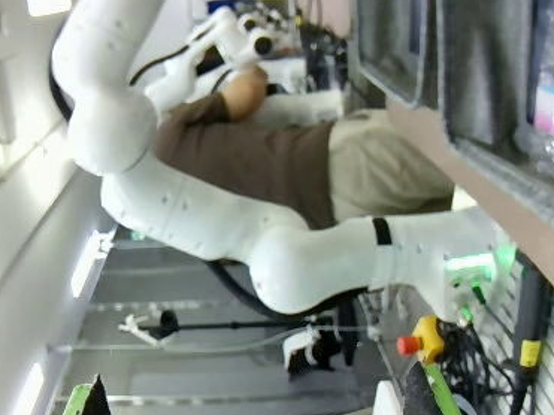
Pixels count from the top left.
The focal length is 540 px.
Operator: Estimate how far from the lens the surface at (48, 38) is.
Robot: It's about 4.03 m away.
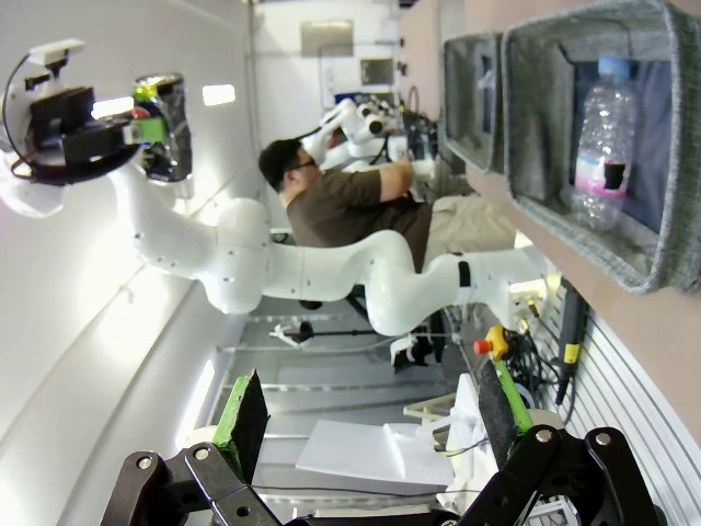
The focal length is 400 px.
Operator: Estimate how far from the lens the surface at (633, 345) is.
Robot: It's about 0.33 m away.
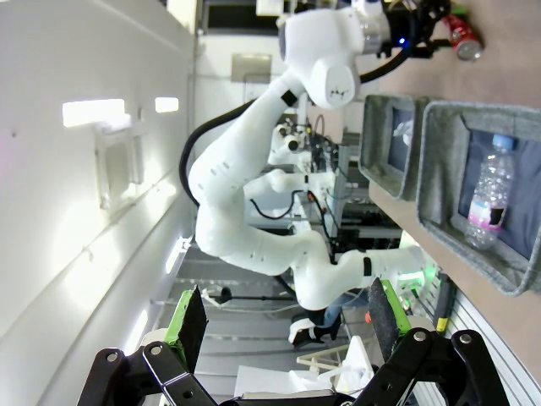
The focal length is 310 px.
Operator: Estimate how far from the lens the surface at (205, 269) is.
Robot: It's about 4.85 m away.
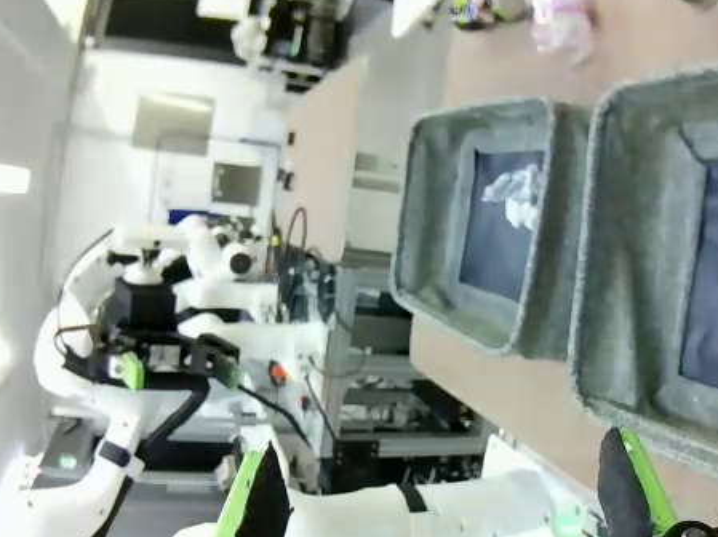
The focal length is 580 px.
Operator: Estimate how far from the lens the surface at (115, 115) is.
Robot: It's about 4.30 m away.
